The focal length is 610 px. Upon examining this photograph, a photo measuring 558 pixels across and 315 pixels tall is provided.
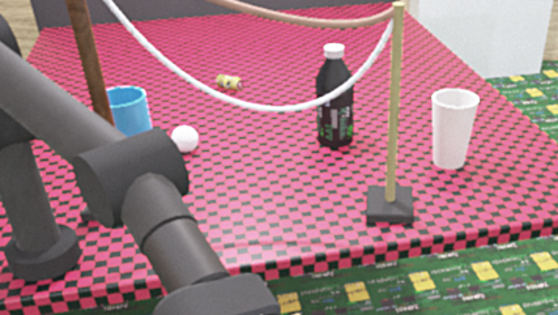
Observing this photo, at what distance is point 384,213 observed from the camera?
2.748ft

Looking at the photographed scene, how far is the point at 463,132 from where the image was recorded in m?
0.93

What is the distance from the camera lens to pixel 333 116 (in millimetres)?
1018

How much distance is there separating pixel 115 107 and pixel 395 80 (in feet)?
1.57

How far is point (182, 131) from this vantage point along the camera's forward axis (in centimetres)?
103.9

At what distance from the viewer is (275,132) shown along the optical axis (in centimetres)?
110.9

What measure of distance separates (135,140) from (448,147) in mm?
564

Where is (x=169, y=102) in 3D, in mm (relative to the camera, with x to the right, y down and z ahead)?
(-213, -106, 1248)

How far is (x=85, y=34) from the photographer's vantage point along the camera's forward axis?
0.81 metres

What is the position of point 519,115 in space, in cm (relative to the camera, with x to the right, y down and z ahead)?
(44.7, -7.9, 111.8)

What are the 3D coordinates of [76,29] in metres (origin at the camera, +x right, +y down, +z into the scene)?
(-0.247, -0.156, 0.805)

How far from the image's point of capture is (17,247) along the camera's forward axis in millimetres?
789

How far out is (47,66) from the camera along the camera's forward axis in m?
1.46

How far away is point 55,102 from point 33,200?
0.22 metres

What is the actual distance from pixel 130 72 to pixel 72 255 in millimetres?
684

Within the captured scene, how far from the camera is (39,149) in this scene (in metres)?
1.10
